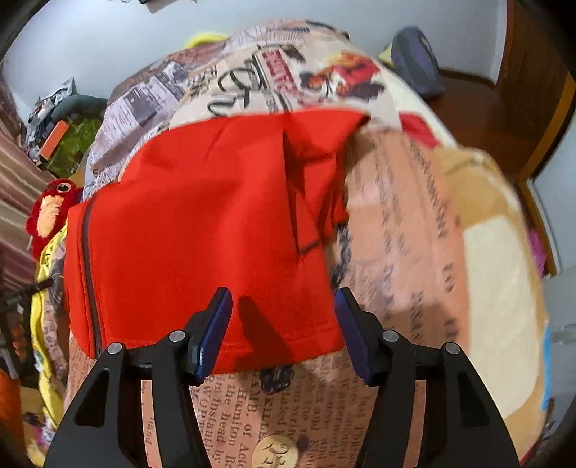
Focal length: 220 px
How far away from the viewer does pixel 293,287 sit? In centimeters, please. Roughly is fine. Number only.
14

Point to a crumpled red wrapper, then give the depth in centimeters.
not in the image

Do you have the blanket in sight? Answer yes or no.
yes

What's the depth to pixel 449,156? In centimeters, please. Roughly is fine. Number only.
17

